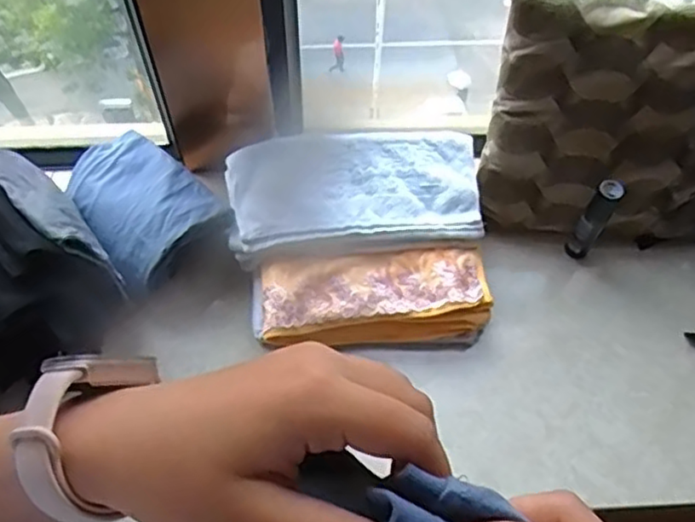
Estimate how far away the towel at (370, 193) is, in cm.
103.9
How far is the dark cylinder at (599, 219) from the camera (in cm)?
103.2
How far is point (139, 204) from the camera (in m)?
1.02
